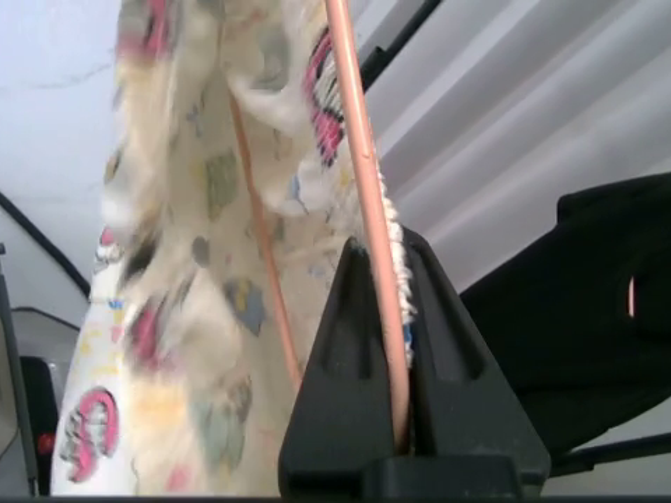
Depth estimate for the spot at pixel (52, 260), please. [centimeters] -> approx. 101.8 centimeters
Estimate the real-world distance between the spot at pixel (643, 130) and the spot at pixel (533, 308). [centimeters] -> approx. 52.3 centimeters
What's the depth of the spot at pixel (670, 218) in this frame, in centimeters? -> approx. 54.7 centimeters
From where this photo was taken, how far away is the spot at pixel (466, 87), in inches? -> approx. 47.7 inches
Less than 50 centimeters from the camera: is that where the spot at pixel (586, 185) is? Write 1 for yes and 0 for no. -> 0
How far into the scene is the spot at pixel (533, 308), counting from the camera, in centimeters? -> approx. 61.1 centimeters
